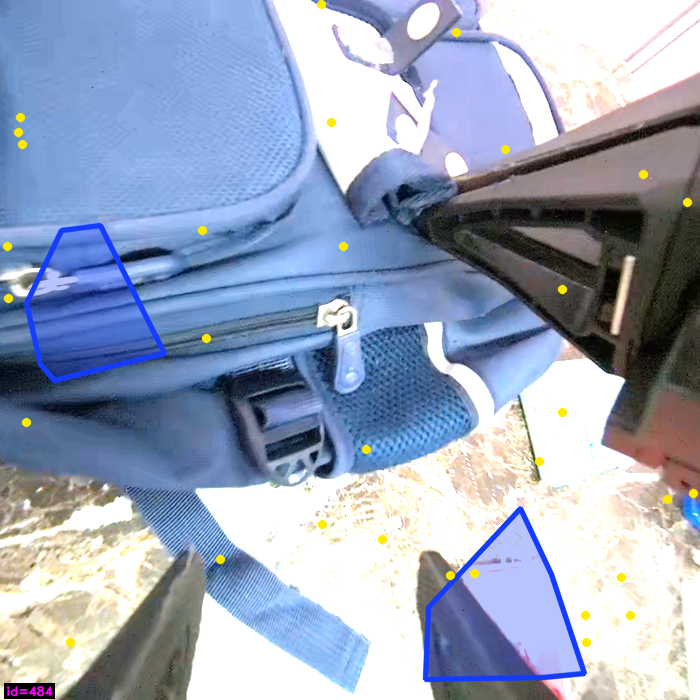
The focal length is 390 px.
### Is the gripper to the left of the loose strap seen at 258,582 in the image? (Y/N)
N

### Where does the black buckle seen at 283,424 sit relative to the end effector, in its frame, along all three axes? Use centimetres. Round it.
left by 1, up by 0, forward by 5

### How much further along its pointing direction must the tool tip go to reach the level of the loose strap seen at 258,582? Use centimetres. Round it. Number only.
6

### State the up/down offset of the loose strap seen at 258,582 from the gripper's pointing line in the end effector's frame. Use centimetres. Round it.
down by 9

